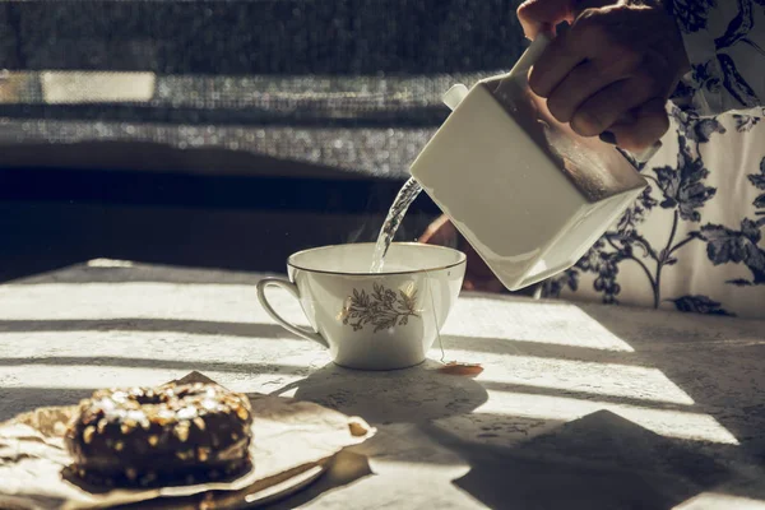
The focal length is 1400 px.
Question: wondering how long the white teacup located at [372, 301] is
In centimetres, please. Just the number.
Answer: 11.3

